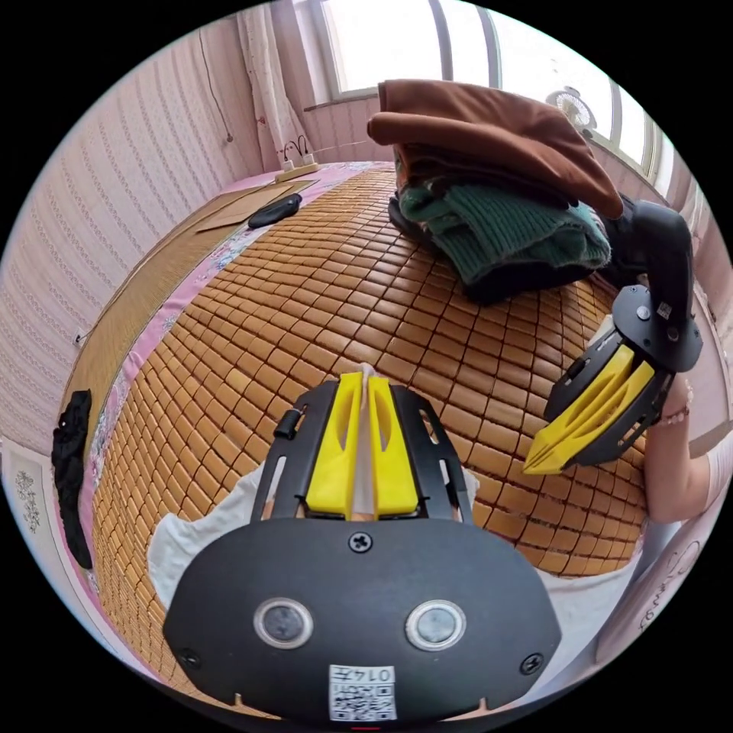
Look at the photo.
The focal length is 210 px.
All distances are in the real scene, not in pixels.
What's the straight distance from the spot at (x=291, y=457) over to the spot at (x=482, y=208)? 279 mm
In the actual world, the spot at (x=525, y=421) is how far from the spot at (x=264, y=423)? 288 mm
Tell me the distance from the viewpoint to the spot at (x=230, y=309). 314 mm
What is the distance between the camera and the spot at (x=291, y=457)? 72 mm
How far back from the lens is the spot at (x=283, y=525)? 48 mm
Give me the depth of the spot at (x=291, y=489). 62 mm
